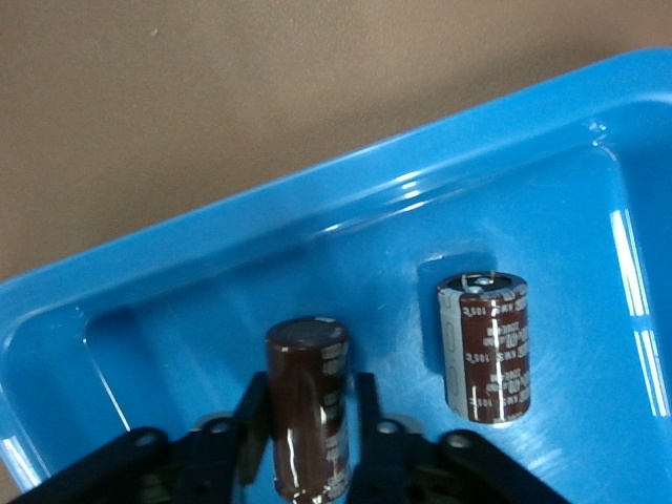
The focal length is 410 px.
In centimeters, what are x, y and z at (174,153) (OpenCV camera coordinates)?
(-5.9, -3.7, 14.6)

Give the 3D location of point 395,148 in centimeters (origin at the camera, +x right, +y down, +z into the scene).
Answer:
(1.5, -3.0, 11.1)

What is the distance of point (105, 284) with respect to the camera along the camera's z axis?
12.0cm

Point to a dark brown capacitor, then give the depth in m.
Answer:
[308, 394], 0.134 m

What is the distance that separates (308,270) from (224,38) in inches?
3.37

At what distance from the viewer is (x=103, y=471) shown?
9.6cm

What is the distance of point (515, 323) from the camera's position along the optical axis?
0.130m

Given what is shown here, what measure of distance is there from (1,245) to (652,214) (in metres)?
0.239

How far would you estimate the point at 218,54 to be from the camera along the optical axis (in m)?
0.139

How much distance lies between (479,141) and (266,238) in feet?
0.216

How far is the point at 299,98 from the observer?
0.142 metres

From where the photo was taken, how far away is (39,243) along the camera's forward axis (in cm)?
15.3

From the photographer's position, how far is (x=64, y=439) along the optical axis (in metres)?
0.148

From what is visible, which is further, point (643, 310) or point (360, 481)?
point (643, 310)

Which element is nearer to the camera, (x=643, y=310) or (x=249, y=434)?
(x=249, y=434)

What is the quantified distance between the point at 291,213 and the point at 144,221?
0.224ft

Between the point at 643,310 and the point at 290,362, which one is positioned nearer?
the point at 290,362

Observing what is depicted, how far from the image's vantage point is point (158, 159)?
0.146m
